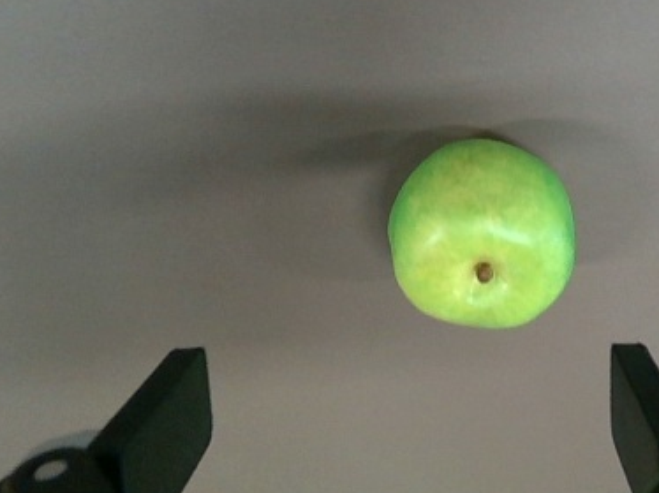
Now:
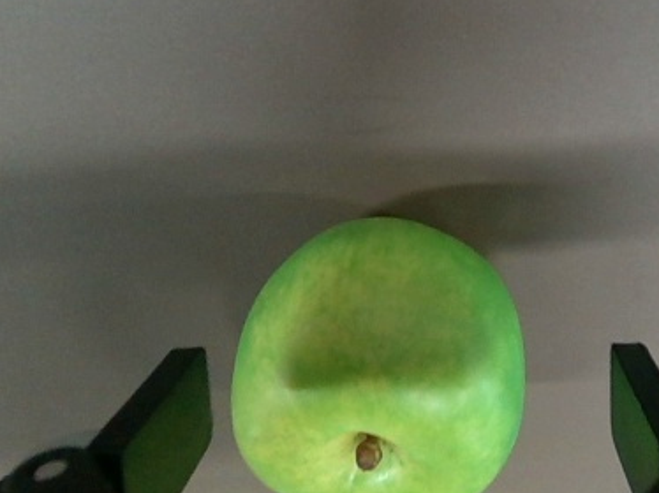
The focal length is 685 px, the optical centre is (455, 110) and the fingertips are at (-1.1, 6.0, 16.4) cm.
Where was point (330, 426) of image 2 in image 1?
[465, 250]
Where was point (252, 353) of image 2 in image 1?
[410, 213]
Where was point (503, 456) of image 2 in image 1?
[567, 274]
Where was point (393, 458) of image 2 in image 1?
[498, 278]
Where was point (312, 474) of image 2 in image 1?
[451, 287]
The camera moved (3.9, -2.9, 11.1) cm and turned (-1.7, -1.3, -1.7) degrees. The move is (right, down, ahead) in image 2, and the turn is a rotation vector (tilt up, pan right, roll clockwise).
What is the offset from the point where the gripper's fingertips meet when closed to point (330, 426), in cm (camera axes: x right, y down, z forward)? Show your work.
In image 1: (465, 250)
Lens distortion: small
With the camera's turn undone = (465, 250) rotated by (1.7, 1.3, 1.7) degrees = (477, 229)
Parallax in y = 229 − 426 = -197 px
Pixels from centre = 229 − 110 = 119 px
Depth = (focal length × move down − pixels from centre × move ahead) / parallax = (685 × (-2.9) − 119 × 11.1) / (-197) = (-1986.5 − 1320.9) / (-197) = -3307.4 / (-197) = 16.8 cm
Right of the camera ≈ -3.1 cm
Down from the camera ≈ 7.9 cm
From the fingertips = (right, down, depth) − fingertips = (-3.1, 7.9, 16.8) − (-1.1, 6.0, 16.4) = (-2.0, 1.9, 0.4) cm
Between the fingers? no
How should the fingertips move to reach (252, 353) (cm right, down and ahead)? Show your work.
In image 1: (410, 213)
Lens distortion: small
With the camera's turn undone = (410, 213) rotated by (1.7, 1.3, 1.7) degrees = (423, 191)
Parallax in x = 423 − 252 = 171 px
Pixels from centre = 423 − 455 = -32 px
Depth = (focal length × move right − pixels from centre × move ahead) / parallax = (685 × 3.9 − (-32) × 11.1) / 171 = (2671.5 − (-355.2)) / 171 = 3026.7 / 171 = 17.7 cm
Right of the camera = (x − centre x) × depth / focal length = (252 − 455) × 17.7 / 685 = -5.2 cm
Down from the camera = (y − centre y) × depth / focal length = (353 − 110) × 17.7 / 685 = 6.3 cm
From the fingertips = (right, down, depth) − fingertips = (-5.2, 6.3, 17.7) − (-1.1, 6.0, 16.4) = (-4.1, 0.3, 1.3) cm
Between the fingers? maybe
